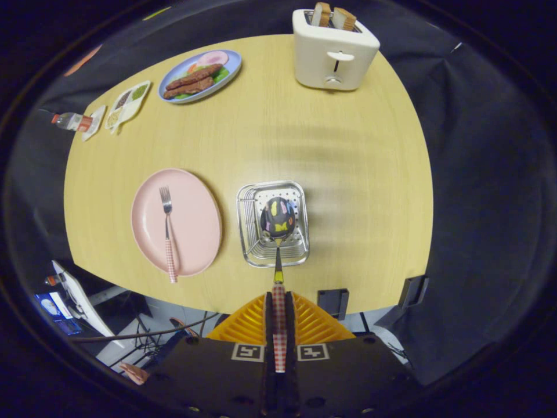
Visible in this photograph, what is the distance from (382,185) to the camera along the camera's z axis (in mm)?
284

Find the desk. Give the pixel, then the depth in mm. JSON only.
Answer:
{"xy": [358, 174], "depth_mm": 286}

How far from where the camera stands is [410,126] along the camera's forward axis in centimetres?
27.9

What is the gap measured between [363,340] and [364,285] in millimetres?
270

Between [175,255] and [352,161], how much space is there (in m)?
0.371

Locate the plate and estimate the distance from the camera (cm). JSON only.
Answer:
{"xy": [195, 232], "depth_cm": 30.1}

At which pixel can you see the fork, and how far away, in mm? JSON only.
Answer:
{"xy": [168, 229], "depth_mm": 304}

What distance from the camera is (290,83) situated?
0.948 ft

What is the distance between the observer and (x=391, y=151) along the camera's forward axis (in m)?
0.282

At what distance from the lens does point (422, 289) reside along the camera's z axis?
0.848ft

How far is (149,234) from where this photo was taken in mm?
304

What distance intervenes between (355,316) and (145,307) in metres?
1.710

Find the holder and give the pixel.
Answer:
[251,249]

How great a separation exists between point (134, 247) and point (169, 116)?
0.336 meters

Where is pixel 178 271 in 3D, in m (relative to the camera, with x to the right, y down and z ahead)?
(-0.186, 0.132, 0.294)

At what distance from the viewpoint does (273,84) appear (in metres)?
0.291

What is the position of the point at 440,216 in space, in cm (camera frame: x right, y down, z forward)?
(34.3, 1.7, 28.2)

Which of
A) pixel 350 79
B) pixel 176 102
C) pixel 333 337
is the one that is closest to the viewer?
pixel 333 337

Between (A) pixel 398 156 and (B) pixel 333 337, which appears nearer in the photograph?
(B) pixel 333 337

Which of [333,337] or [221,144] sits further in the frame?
[221,144]

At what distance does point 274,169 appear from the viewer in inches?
11.60
